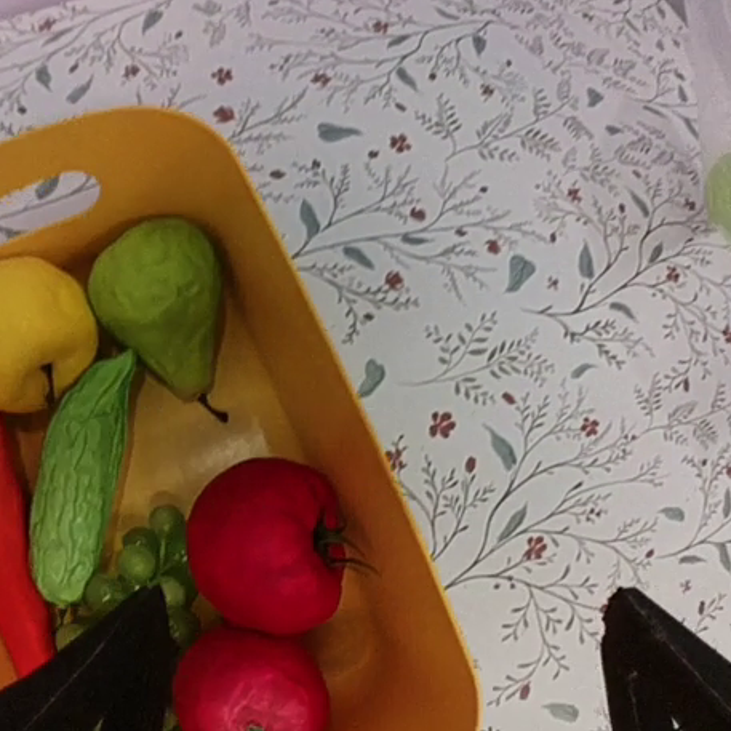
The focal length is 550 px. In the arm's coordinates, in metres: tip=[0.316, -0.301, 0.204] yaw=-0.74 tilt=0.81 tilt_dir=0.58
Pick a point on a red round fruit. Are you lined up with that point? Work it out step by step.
Red round fruit: pixel (264, 523)
Where the gripper would land, going straight down: (310, 573)
Offset right in the image ≈ -0.019 m
Offset up in the image ≈ 0.021 m
Image right, in the arm's axes = (cos(yaw), sin(yaw)) = (cos(-0.74), sin(-0.74)) = (0.738, -0.674)
Image up, in the arm's axes = (-sin(yaw), cos(yaw)) = (0.674, 0.738)
Move = offset right · image right + offset up · image up = -0.019 · (0.738, -0.674) + 0.021 · (0.674, 0.738) = (0.000, 0.028) m
Target = tip + move = (0.316, -0.301) + (0.000, 0.028) = (0.316, -0.273) m
Length of the move = √(0.000² + 0.028²) = 0.028 m
Lined up (within 0.02 m)? 0.028 ≥ 0.02, so no
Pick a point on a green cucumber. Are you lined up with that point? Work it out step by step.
Green cucumber: pixel (87, 439)
Where the gripper would land, going straight down: (310, 573)
Offset right in the image ≈ -0.105 m
Offset up in the image ≈ 0.053 m
Image right, in the arm's axes = (cos(yaw), sin(yaw)) = (cos(-0.74), sin(-0.74)) = (0.738, -0.674)
Image up, in the arm's axes = (-sin(yaw), cos(yaw)) = (0.674, 0.738)
Move = offset right · image right + offset up · image up = -0.105 · (0.738, -0.674) + 0.053 · (0.674, 0.738) = (-0.042, 0.110) m
Target = tip + move = (0.316, -0.301) + (-0.042, 0.110) = (0.274, -0.191) m
Length of the move = √((-0.042)² + 0.110²) = 0.118 m
Lined up (within 0.02 m)? 0.118 ≥ 0.02, so no
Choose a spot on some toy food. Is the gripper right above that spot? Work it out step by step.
Toy food: pixel (26, 331)
Where the gripper would land, going straight down: (310, 573)
Offset right in the image ≈ -0.133 m
Offset up in the image ≈ 0.094 m
Image right, in the arm's axes = (cos(yaw), sin(yaw)) = (cos(-0.74), sin(-0.74)) = (0.738, -0.674)
Image up, in the arm's axes = (-sin(yaw), cos(yaw)) = (0.674, 0.738)
Move = offset right · image right + offset up · image up = -0.133 · (0.738, -0.674) + 0.094 · (0.674, 0.738) = (-0.035, 0.159) m
Target = tip + move = (0.316, -0.301) + (-0.035, 0.159) = (0.281, -0.142) m
Length of the move = √((-0.035)² + 0.159²) = 0.163 m
Lined up (within 0.02 m)? 0.163 ≥ 0.02, so no
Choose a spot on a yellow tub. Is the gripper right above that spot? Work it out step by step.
Yellow tub: pixel (392, 658)
Where the gripper would land, going straight down: (310, 573)
Offset right in the image ≈ 0.045 m
Offset up in the image ≈ -0.047 m
Image right, in the arm's axes = (cos(yaw), sin(yaw)) = (cos(-0.74), sin(-0.74)) = (0.738, -0.674)
Image up, in the arm's axes = (-sin(yaw), cos(yaw)) = (0.674, 0.738)
Move = offset right · image right + offset up · image up = 0.045 · (0.738, -0.674) + (-0.047) · (0.674, 0.738) = (0.002, -0.065) m
Target = tip + move = (0.316, -0.301) + (0.002, -0.065) = (0.318, -0.366) m
Length of the move = √(0.002² + (-0.065)²) = 0.065 m
Lined up (within 0.02 m)? 0.065 ≥ 0.02, so no
